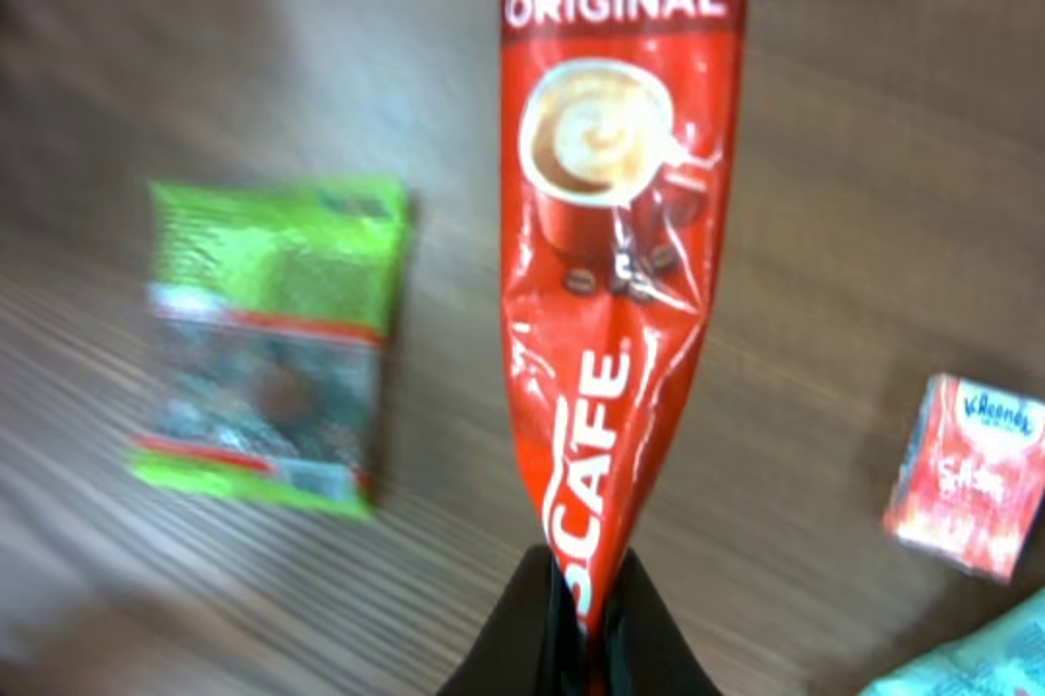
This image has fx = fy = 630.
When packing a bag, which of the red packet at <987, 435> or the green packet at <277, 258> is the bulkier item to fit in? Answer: the green packet
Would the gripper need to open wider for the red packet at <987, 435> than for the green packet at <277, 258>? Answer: no
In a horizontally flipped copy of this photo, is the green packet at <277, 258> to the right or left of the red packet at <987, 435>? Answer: right
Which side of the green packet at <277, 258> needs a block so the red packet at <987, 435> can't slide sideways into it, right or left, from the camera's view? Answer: right
